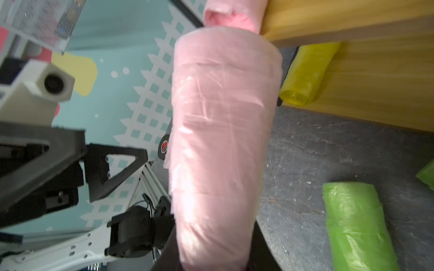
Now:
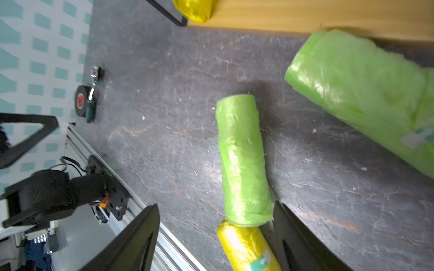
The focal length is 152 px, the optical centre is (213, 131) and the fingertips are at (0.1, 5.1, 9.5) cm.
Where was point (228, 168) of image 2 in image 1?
[352, 263]
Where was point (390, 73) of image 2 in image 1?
out of view
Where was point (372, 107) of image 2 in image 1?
out of view
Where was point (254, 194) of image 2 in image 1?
out of view
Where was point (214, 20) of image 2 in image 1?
[312, 105]
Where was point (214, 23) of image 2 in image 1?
[312, 107]
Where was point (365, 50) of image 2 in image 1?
out of view
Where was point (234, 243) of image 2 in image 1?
out of view
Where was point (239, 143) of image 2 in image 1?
[367, 237]
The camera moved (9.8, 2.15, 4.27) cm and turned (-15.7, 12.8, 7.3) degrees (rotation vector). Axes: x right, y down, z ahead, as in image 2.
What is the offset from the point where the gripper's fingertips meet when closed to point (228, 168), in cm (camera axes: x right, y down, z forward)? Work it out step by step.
In image 1: (352, 263)
Lens distortion: small
Corrected for the turn = (352, 263) rotated by (15.7, -12.8, -7.3) degrees = (294, 179)
Parallax in x = 294 - 228 = 66 px
Pixels from centre = 294 - 213 = 81 px
Depth = (focal length · move right - pixels from centre · move ahead) / parallax = (152 · 9.8 - 81 · 4.27) / 66 = (1489.6 - 345.87) / 66 = 1143.73 / 66 = 17.3 cm
Right of the camera ≈ 1.7 cm
Down from the camera ≈ 3.9 cm
From the fingertips = (right, down, depth) - fingertips = (1.7, 3.9, 17.3) - (0.1, 5.1, 9.5) = (1.6, -1.2, 7.8) cm
Would the fingertips close on that exact spot? no
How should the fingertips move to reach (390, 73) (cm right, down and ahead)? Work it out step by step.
In image 1: out of view, so can't triangulate
Estimated depth ≈ 11.0 cm
Right of the camera ≈ 12.8 cm
Down from the camera ≈ -3.9 cm
From the fingertips = (right, down, depth) - fingertips = (12.8, -3.9, 11.0) - (0.1, 5.1, 9.5) = (12.7, -9.0, 1.5) cm
Would the fingertips close on that exact spot? no
